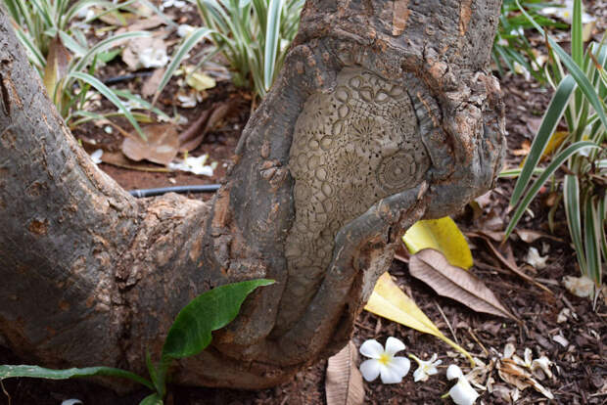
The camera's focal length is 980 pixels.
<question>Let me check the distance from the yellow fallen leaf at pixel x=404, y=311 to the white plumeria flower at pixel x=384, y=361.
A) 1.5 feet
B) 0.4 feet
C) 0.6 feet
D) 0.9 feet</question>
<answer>B)</answer>
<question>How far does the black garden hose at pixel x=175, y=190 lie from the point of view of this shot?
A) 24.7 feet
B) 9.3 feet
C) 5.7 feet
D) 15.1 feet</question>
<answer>C)</answer>
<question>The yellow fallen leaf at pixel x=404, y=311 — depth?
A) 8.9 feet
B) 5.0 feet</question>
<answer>B)</answer>
